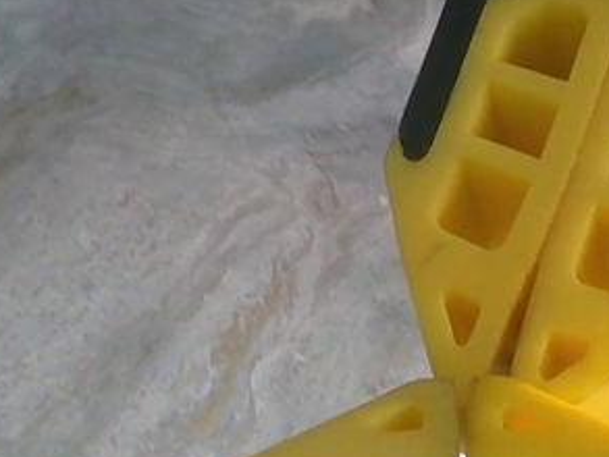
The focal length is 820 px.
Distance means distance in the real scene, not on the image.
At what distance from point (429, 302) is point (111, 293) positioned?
22.2 centimetres

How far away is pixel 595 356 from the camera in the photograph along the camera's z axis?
93 millimetres

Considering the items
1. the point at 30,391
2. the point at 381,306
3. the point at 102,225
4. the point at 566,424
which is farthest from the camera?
the point at 381,306

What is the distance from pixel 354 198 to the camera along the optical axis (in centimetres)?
37.9

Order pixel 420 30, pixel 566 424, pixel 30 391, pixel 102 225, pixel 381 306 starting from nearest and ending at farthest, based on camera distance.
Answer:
pixel 566 424 → pixel 30 391 → pixel 102 225 → pixel 381 306 → pixel 420 30

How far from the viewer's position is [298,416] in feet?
1.05

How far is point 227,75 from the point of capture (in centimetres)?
37.7

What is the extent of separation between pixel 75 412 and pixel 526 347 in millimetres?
219

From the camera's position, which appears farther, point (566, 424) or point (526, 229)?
point (526, 229)

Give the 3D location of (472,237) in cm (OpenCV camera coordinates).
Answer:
(2.3, 0.1, 11.0)

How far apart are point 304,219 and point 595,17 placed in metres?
0.27

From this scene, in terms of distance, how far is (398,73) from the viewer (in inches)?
16.95

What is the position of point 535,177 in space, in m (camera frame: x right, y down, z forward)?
(0.029, -0.006, 0.100)

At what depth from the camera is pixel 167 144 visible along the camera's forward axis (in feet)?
1.14

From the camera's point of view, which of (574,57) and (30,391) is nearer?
(574,57)

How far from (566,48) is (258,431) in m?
0.23

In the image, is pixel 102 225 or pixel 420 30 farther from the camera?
pixel 420 30

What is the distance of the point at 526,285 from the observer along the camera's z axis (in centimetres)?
9.9

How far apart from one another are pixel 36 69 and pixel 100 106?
28mm

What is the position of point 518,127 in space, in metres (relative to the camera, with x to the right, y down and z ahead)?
(0.029, -0.013, 0.107)

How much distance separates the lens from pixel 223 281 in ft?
1.09

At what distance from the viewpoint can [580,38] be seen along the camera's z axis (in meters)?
0.10

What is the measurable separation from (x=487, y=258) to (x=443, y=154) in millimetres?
15
